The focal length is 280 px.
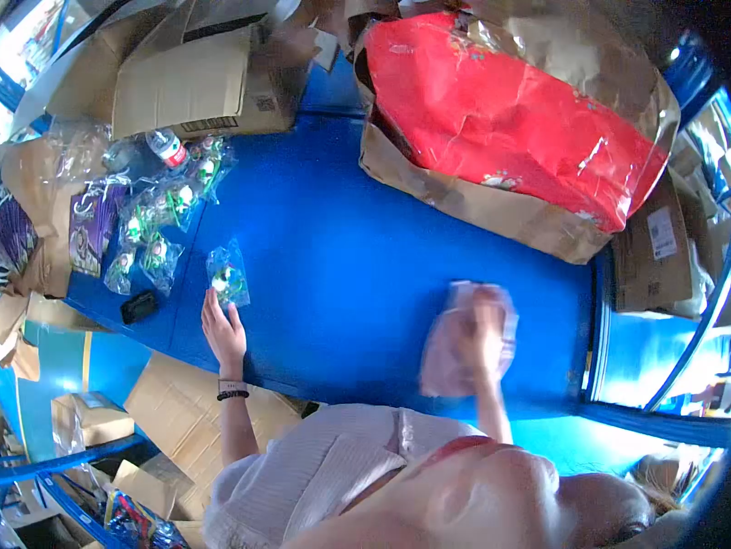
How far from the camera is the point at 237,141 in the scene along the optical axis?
0.548 meters

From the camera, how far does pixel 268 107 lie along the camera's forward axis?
1.787 ft

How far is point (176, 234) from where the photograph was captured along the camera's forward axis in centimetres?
50.8

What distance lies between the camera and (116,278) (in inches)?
18.84

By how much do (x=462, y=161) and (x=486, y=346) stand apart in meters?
0.312

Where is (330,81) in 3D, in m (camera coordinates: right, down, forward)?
(-0.070, -0.452, 0.541)

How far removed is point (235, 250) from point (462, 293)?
0.437 m

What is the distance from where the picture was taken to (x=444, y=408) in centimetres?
45.5

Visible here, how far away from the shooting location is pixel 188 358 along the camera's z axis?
55.9 centimetres

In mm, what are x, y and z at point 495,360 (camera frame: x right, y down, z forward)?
(240, 154, 456)

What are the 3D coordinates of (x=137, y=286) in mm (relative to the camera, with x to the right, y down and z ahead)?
(-514, 28, 483)

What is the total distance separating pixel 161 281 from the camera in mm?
477

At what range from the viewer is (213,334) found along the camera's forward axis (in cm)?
44.4

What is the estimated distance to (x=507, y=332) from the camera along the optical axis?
46.9 centimetres
